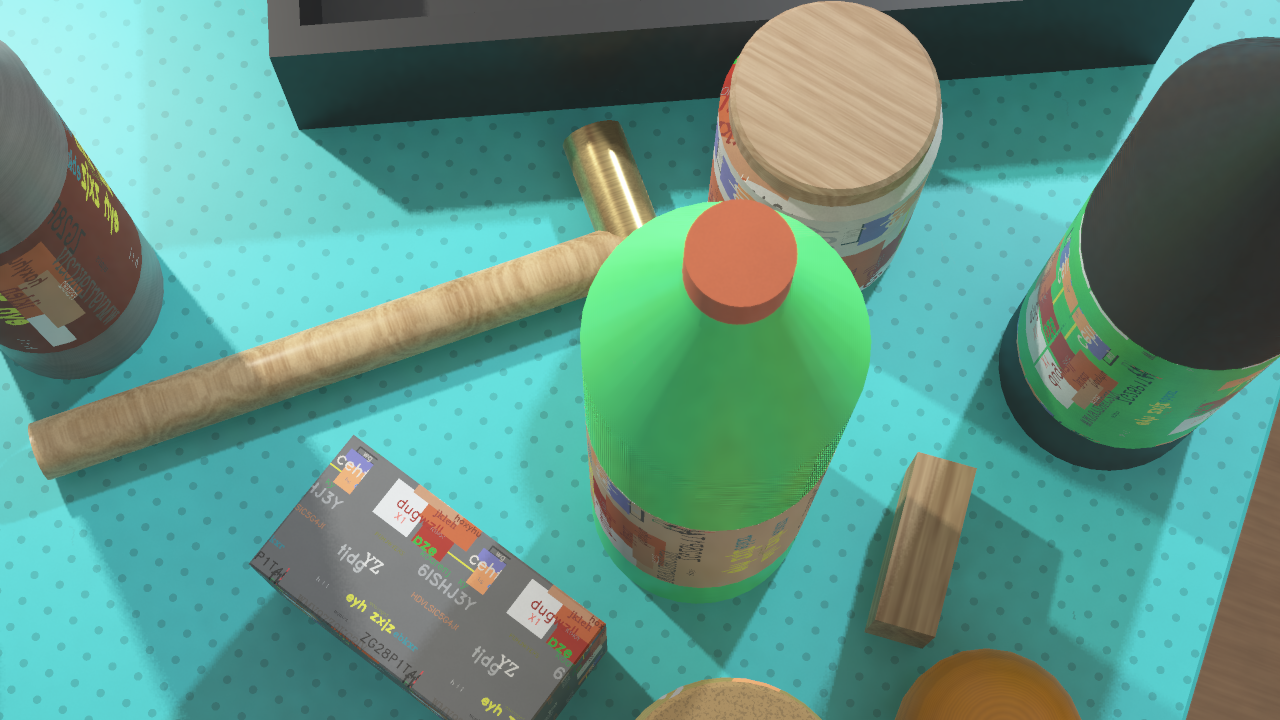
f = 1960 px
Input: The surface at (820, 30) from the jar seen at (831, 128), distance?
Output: 40 millimeters.
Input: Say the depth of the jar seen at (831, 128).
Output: 721 millimeters.
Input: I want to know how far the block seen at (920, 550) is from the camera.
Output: 773 millimeters.
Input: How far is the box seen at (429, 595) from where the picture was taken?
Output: 727 millimeters.
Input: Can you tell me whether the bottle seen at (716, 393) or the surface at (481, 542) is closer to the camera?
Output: The bottle seen at (716, 393).
